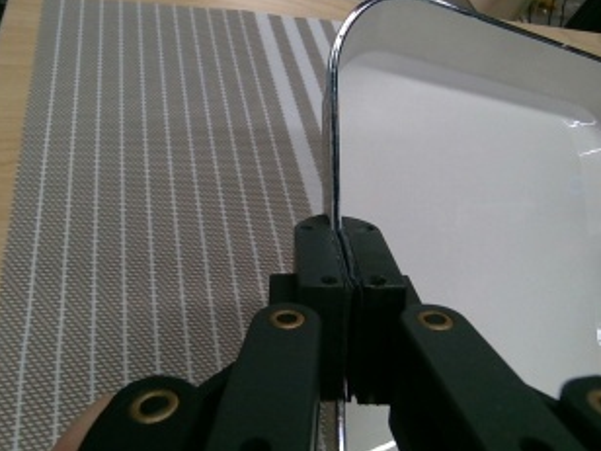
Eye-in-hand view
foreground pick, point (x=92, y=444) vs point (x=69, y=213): point (x=92, y=444)
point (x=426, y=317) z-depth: 7.3cm
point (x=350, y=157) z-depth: 14.4cm
